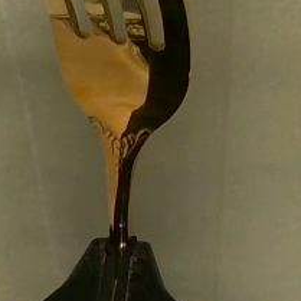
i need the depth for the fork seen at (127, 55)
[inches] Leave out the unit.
4.3
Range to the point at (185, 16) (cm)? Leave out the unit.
10.8
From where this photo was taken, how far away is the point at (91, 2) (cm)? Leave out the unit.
10.5
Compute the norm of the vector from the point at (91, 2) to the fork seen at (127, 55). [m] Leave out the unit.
0.012
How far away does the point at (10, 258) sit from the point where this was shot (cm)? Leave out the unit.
17.4
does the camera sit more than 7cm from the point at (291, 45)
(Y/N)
Y.
